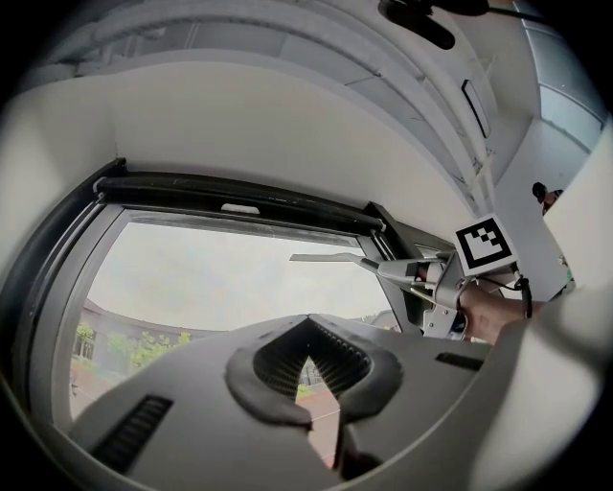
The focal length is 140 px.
Depth-wise, which is further back, the spot at (389,300) or the spot at (328,110)? Reply in plain English.

Looks like the spot at (389,300).

How far would I have to move to get from the spot at (346,122) to the spot at (175,261) in a straight line? No need to be exact. Reply in plain English.

527 mm or so.

Tell me the distance from the camera to the spot at (175,261). No need to be exact. Reply in plain English.

253 mm or so.

Distance from camera: which is greater, the spot at (373,160) or the spot at (346,122)? Reply in plain English.

I think the spot at (373,160).

Distance of the spot at (361,161) from the lens? No need to be exact. Reply in plain English.

390 mm.

